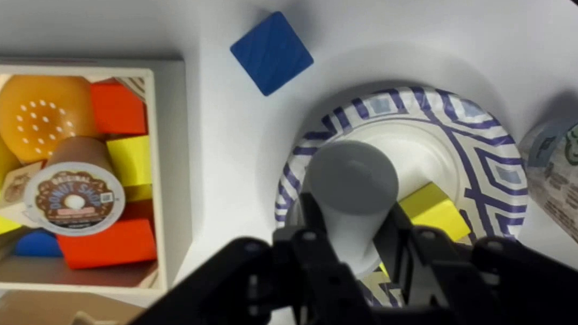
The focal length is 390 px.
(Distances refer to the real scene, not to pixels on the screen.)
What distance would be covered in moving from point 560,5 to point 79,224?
31.1cm

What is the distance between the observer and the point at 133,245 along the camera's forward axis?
237 mm

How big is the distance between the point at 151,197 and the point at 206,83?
82 mm

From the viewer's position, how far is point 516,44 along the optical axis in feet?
0.823

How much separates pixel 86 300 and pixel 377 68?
267 mm

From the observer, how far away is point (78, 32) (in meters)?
0.242

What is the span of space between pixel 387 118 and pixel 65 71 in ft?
0.608

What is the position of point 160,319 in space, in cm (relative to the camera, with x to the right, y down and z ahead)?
(-2.9, 3.6, 8.8)

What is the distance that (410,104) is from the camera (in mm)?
225

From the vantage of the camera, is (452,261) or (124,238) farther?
(124,238)

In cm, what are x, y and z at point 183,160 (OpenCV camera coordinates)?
(-6.9, -0.1, 25.5)

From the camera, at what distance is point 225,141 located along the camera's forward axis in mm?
266

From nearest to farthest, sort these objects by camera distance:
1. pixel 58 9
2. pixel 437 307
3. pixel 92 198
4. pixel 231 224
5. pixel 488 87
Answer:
pixel 437 307 < pixel 92 198 < pixel 58 9 < pixel 488 87 < pixel 231 224

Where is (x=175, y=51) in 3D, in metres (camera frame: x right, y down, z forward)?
(-0.071, -0.070, 0.247)

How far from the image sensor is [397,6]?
242mm

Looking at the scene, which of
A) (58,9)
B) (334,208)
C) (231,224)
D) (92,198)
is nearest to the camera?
(334,208)

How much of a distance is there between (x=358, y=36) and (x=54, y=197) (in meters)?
0.200

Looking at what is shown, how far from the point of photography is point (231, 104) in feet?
0.848

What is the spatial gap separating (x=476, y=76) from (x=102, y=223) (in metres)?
0.247

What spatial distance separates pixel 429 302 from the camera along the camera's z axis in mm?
107

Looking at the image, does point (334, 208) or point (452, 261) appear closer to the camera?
point (452, 261)

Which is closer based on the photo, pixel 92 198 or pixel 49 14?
pixel 92 198

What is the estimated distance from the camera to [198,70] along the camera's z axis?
0.251m
